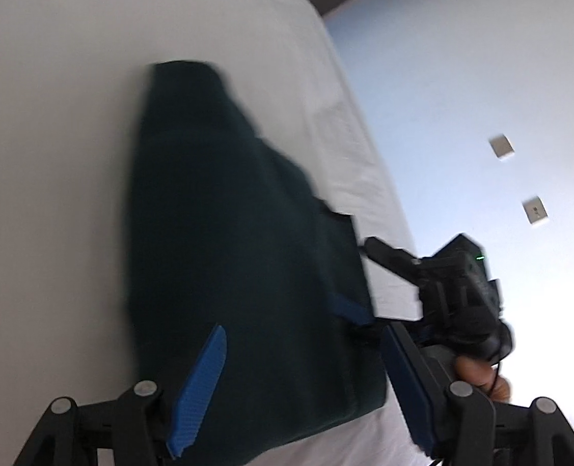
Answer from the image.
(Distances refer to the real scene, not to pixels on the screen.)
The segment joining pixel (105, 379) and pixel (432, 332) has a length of 9in.
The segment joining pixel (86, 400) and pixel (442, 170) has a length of 52in.
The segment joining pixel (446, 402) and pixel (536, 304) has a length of 47in.
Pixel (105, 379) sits 5in from the camera.
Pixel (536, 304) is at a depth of 34in.
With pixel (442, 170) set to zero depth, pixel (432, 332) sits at -36in.
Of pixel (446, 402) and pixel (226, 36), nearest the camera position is pixel (446, 402).
